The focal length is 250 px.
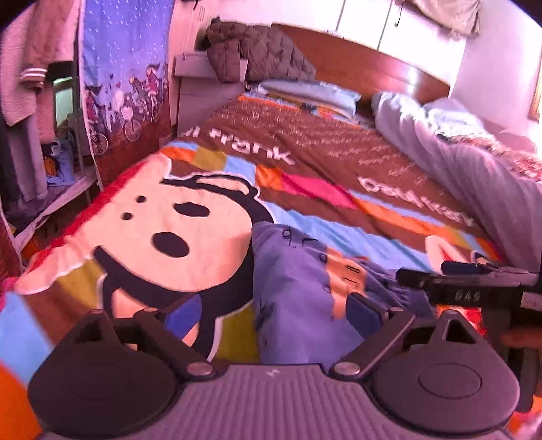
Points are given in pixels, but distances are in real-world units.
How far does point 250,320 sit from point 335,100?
1456 millimetres

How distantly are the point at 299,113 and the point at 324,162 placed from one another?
635mm

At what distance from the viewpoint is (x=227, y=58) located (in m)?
1.05

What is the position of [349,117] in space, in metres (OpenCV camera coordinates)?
(0.435, -0.673, 1.287)

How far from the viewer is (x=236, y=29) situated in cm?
111.9

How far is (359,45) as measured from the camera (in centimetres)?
133.6

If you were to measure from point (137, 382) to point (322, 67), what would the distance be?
188.4 centimetres

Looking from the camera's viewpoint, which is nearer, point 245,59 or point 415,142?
point 415,142

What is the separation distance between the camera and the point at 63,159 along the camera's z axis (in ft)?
2.31

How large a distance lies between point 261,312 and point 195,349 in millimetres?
61

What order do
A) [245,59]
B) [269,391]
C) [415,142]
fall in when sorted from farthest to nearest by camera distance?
[245,59] > [415,142] > [269,391]

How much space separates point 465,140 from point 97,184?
1586mm

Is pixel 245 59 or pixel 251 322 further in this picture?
pixel 245 59

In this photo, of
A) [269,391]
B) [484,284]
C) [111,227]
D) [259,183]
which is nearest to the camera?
[269,391]

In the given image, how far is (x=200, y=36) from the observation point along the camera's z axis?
1209 mm

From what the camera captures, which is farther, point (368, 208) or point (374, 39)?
point (374, 39)

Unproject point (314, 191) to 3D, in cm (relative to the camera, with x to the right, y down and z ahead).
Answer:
(7.7, -8.3, 46.9)

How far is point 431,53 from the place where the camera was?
1.30 meters

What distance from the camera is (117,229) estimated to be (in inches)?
9.47

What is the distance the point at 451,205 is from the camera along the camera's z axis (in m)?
0.63

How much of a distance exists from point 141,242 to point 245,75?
124.5 centimetres

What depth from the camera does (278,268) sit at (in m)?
0.20

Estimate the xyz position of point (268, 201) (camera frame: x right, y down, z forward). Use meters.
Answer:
(-0.008, -0.051, 0.383)
